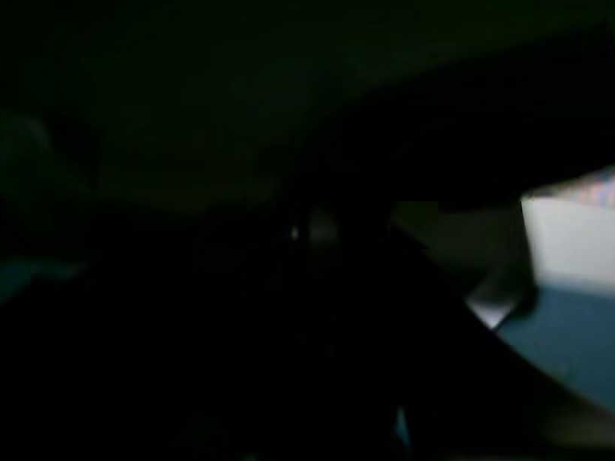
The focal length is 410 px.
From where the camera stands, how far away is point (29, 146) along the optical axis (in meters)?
0.456

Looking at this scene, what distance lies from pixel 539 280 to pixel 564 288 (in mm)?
29

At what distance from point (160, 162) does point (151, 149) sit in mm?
26

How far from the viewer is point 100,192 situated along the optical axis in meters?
0.533

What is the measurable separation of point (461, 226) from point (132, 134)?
437 millimetres

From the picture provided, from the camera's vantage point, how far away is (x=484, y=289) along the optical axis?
1.445 ft

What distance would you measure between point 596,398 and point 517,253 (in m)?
0.171

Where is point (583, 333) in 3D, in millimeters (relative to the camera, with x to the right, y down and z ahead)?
(302, 113, 422)

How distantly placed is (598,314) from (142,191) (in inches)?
22.02

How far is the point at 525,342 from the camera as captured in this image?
1.379ft

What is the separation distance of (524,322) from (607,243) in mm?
164

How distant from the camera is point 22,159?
17.76 inches

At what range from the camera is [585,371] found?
0.402m

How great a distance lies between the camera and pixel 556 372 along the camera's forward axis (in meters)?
0.405

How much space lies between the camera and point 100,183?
0.540 meters

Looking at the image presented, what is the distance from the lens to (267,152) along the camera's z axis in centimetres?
53.9

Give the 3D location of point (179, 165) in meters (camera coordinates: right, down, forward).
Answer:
(-0.167, -0.087, 0.560)

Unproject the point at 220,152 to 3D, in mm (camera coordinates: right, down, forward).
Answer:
(-112, -103, 553)
